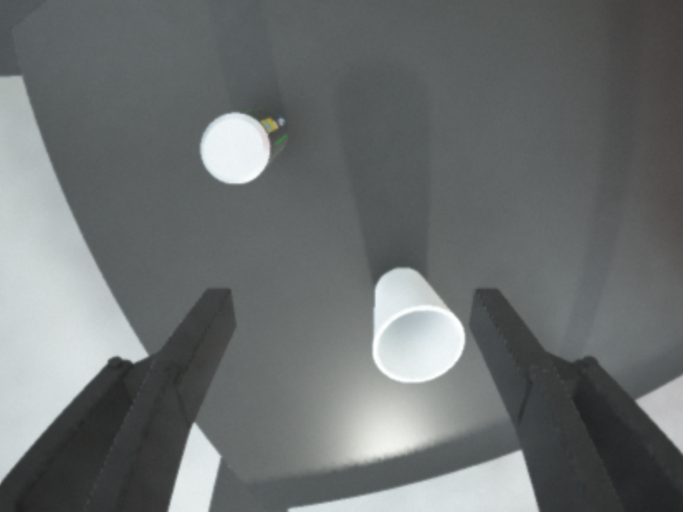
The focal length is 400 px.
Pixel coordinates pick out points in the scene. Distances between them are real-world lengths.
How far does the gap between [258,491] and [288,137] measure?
59.9 cm

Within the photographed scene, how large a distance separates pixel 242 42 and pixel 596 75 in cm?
40.1

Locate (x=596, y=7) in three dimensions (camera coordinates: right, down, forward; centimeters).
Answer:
(29.4, -29.7, 34.2)

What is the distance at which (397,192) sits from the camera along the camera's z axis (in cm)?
43.1

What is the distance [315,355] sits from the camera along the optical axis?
0.511 metres

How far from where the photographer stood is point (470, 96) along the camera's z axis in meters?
0.390

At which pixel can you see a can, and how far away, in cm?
(243, 144), 27.7 cm

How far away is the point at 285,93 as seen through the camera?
0.387 metres

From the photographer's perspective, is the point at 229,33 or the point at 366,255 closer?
the point at 229,33

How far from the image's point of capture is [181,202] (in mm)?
428

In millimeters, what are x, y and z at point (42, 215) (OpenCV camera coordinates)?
(-493, -69, 533)

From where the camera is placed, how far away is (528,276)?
0.474 metres

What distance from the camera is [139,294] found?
472 millimetres

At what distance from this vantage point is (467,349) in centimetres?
51.4

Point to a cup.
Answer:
(414,332)

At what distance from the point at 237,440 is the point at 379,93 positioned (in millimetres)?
533

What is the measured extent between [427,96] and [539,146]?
0.474 ft
